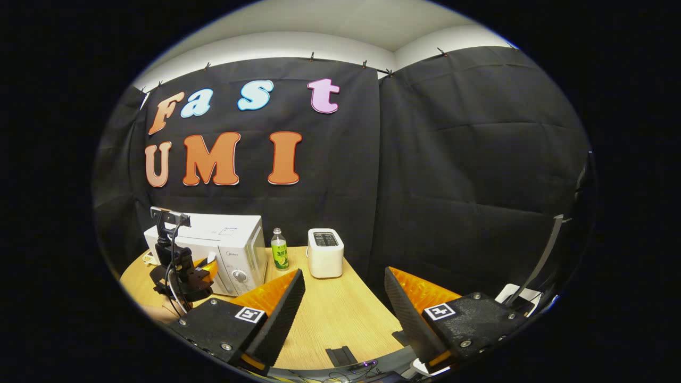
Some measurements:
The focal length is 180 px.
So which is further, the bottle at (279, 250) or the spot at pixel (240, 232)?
the bottle at (279, 250)
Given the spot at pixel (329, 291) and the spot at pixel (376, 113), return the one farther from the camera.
the spot at pixel (376, 113)
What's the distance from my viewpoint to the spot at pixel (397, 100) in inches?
35.7 inches
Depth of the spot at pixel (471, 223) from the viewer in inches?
21.6 inches
